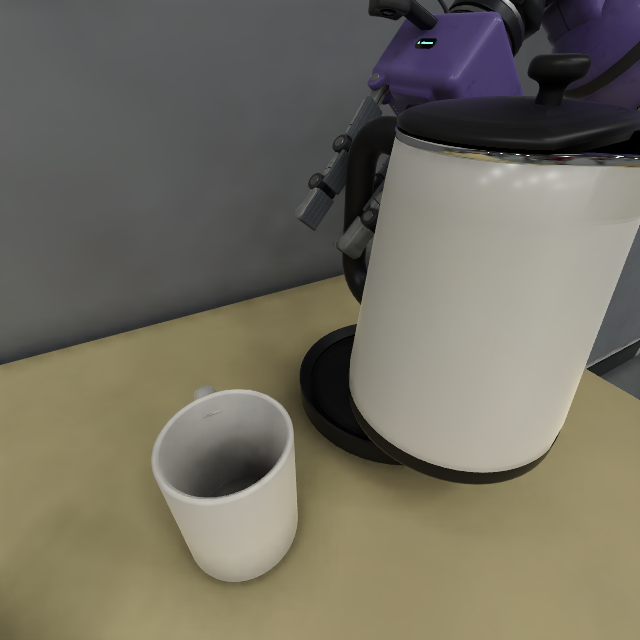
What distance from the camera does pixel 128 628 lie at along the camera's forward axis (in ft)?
0.72

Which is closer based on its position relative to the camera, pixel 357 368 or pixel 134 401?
pixel 357 368

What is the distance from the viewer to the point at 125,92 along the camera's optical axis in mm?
368

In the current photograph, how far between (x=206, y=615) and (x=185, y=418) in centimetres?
11.7

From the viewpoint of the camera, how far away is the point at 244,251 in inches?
20.08

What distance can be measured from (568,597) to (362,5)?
581 mm

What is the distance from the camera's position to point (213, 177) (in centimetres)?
44.5

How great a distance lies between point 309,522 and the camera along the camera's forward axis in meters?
0.27

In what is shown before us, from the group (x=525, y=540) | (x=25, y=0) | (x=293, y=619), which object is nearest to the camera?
(x=293, y=619)

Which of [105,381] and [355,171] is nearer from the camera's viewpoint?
[355,171]

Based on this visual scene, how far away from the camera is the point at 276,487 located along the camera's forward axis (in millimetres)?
202

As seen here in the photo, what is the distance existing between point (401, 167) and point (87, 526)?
317 mm

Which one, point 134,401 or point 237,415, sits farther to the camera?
point 134,401

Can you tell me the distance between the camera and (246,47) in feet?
1.30

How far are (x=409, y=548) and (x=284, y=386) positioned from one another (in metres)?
0.19

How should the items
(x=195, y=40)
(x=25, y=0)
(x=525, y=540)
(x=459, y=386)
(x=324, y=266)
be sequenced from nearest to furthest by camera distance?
1. (x=459, y=386)
2. (x=525, y=540)
3. (x=25, y=0)
4. (x=195, y=40)
5. (x=324, y=266)

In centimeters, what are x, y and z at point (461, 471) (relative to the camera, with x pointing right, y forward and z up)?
(8.8, 23.1, -9.4)

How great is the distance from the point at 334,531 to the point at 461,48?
1.123ft

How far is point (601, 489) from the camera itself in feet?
0.94

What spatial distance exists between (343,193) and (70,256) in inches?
13.95

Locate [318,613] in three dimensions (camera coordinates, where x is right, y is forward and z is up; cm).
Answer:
(-0.1, 22.3, -17.6)

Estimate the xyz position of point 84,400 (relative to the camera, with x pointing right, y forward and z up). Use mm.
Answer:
(-236, 373, -81)

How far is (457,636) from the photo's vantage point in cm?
21.3
